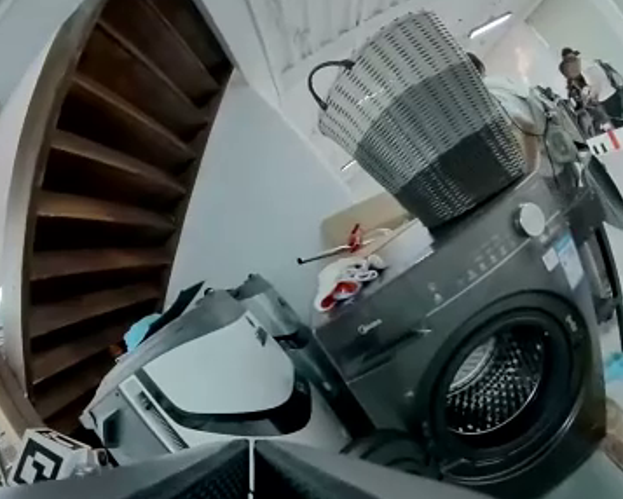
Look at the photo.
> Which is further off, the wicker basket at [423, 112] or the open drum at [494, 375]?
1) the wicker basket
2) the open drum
2
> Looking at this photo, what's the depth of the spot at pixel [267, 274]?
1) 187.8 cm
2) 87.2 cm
1
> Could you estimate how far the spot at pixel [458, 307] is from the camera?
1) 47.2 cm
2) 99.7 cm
1
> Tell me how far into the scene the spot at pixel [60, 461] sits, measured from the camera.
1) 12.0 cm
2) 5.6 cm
1
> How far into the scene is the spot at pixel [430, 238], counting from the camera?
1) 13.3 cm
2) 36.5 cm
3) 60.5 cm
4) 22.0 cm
3
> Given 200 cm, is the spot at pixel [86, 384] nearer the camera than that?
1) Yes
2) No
1
